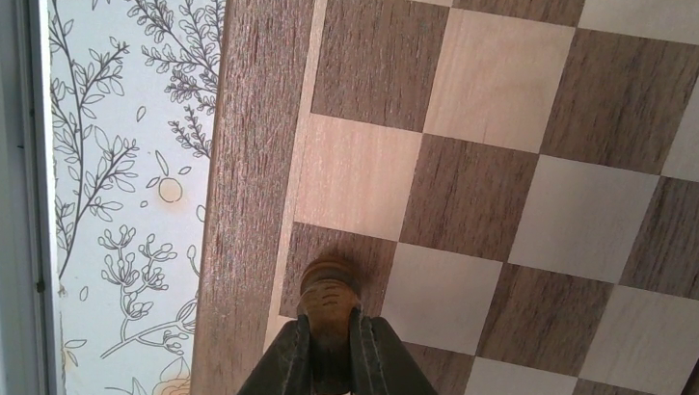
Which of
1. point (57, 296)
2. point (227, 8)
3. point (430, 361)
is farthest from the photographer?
point (57, 296)

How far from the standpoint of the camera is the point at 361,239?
0.117 metres

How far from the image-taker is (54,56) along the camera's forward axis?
0.437 feet

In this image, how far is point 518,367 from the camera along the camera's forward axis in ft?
0.407

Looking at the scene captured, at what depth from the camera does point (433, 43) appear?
0.336 ft

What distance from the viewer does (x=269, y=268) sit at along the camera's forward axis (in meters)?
0.122

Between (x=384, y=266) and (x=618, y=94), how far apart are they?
73mm

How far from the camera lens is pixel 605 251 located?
113mm

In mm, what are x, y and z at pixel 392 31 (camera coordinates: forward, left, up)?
(102, -11, 41)

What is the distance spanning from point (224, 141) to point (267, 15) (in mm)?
35

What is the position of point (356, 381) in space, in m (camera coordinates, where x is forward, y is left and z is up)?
(0.073, -0.001, -0.032)

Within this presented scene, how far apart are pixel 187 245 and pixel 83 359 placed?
2.88 inches

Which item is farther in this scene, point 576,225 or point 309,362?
point 576,225

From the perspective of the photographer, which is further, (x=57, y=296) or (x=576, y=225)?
(x=57, y=296)

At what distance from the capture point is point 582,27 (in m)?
0.099

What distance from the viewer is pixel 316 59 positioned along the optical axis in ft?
0.345

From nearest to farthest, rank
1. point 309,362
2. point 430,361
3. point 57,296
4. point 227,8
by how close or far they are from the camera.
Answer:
point 309,362 → point 227,8 → point 430,361 → point 57,296

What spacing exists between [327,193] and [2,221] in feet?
0.444

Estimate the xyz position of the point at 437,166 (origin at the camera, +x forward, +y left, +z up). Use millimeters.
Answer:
(110, -23, 8)

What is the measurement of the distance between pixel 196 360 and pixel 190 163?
0.066 m

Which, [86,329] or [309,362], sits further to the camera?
[86,329]

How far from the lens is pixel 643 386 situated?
0.123m
